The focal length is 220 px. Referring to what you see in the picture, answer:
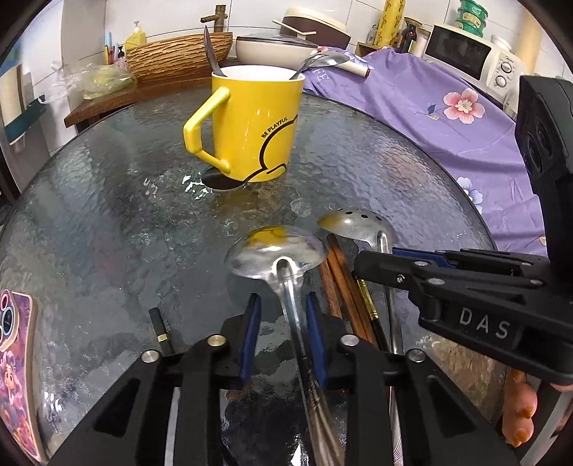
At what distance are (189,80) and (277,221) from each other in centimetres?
59.3

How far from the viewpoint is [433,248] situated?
0.665 ft

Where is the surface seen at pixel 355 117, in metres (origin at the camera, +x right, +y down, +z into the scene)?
(0.144, -0.242, 0.407)

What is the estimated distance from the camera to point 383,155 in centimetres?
31.1

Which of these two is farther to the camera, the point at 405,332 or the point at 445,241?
the point at 445,241

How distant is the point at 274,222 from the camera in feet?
0.619

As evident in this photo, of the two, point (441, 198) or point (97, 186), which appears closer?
point (97, 186)

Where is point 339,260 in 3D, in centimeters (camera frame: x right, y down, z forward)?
(4.0, 2.1, 16.4)

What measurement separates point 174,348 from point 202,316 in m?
0.029

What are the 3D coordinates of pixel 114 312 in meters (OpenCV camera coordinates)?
(-0.122, 0.055, 0.116)

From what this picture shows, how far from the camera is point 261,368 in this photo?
0.115 meters

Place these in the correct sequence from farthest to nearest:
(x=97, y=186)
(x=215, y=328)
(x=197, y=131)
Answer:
(x=97, y=186) > (x=197, y=131) > (x=215, y=328)

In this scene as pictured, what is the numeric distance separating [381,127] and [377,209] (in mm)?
281

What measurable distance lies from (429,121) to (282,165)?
2.103 ft

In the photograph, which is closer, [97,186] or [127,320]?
[127,320]

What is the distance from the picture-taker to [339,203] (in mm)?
218

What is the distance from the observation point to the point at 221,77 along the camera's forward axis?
0.139 meters

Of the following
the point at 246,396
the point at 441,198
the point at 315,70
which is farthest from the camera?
the point at 315,70

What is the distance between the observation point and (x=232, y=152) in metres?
0.190

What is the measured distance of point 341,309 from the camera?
0.473ft

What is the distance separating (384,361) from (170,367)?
0.076 m

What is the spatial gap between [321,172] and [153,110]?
35.8 cm

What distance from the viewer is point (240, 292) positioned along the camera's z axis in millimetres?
145
